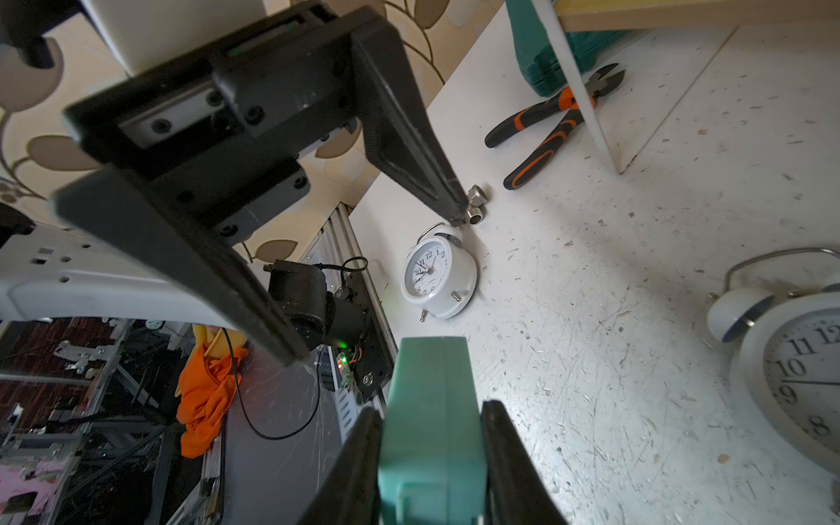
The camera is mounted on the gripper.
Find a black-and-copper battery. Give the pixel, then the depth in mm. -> not in frame
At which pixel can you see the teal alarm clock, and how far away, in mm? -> teal alarm clock not found
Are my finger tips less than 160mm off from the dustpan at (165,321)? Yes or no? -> dustpan not found
